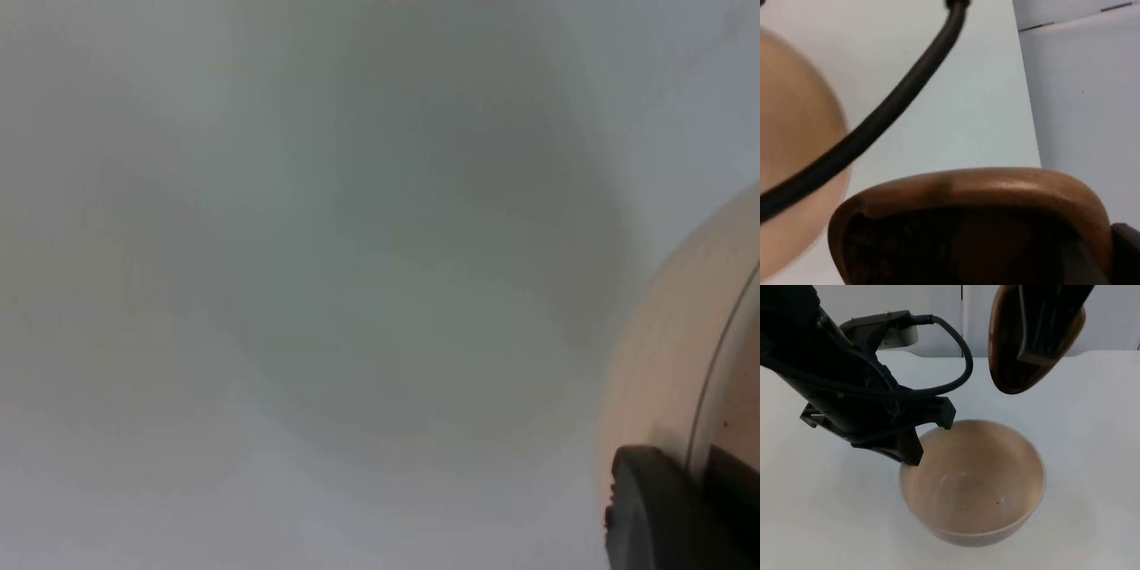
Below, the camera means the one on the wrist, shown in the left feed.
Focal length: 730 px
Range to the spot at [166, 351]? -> Approx. 22.6 centimetres.
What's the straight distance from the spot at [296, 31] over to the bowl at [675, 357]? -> Approx. 16.8 centimetres.
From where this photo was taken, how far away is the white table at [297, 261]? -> Approx. 23.7 centimetres.
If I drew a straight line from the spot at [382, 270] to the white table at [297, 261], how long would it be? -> Approx. 2.9 centimetres.
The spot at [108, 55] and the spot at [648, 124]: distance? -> Approx. 18.7 centimetres.
